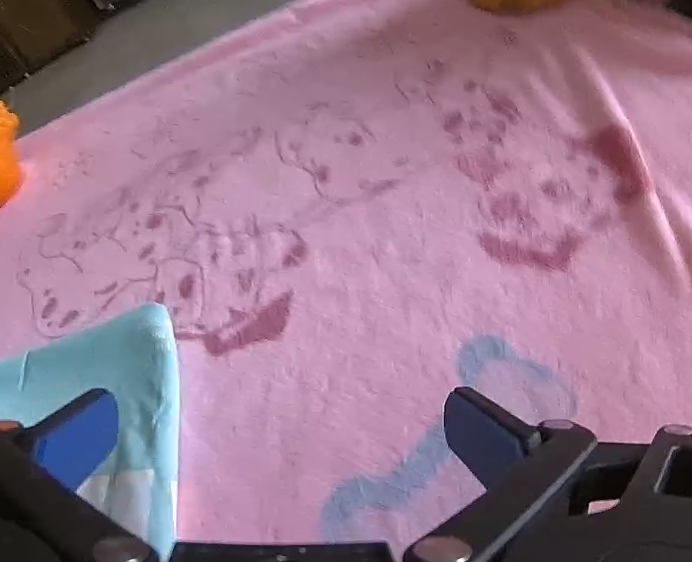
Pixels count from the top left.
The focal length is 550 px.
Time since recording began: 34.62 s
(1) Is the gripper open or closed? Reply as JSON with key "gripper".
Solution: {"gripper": "open"}
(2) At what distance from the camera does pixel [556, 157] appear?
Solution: about 26.4 centimeters
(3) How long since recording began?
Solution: It has been 34.62 s since recording began.
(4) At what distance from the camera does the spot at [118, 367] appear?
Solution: about 26.3 centimeters
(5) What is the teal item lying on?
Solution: The pink fabric
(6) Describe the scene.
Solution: A pink fabric printed with spotted cartoon animals covers most of the view, with a light blue curving shape printed lower down. A teal and white cloth item is at the lower left, and parts of orange objects show at the left and top edges. Two dark gripper fingers with blue pads reach in from the bottom.
